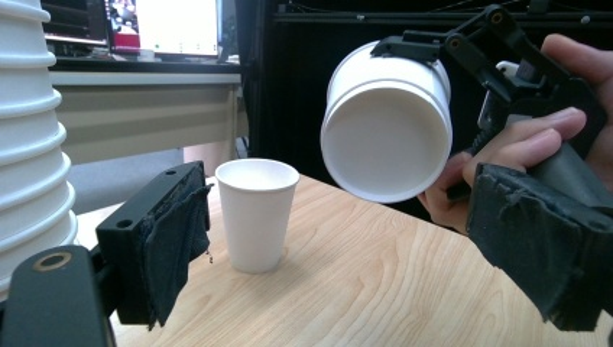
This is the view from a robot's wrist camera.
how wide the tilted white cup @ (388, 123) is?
Approximately 0.058 metres

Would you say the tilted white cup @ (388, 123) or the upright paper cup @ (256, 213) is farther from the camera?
The upright paper cup

